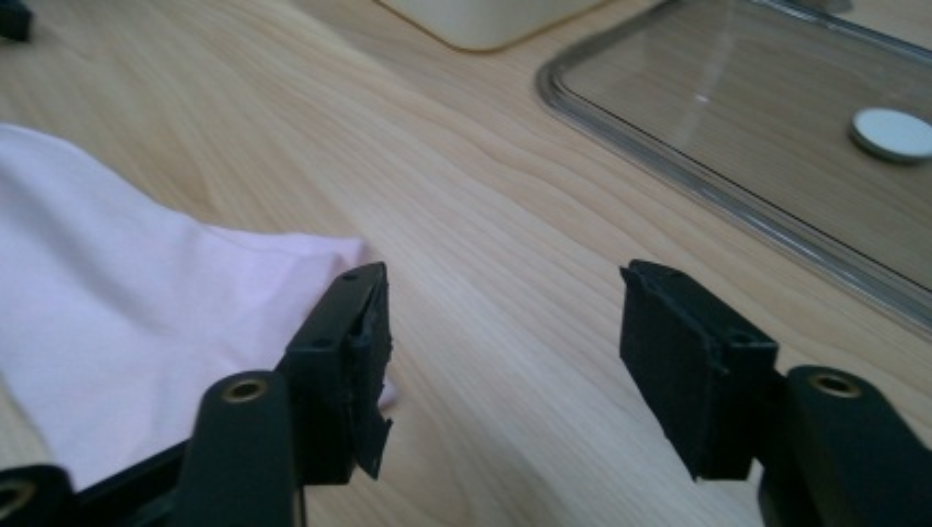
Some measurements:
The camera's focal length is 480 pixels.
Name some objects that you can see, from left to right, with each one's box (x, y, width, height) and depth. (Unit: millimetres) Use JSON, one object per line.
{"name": "pink cloth", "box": [0, 125, 365, 365], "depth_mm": 162}
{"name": "black plastic part", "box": [277, 264, 114, 221], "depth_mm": 81}
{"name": "clear plastic lid", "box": [539, 0, 393, 332], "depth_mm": 242}
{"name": "black plastic part", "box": [620, 261, 158, 218], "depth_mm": 84}
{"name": "black plastic part", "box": [785, 367, 147, 160], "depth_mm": 62}
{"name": "white round cap", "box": [853, 108, 79, 54], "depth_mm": 223}

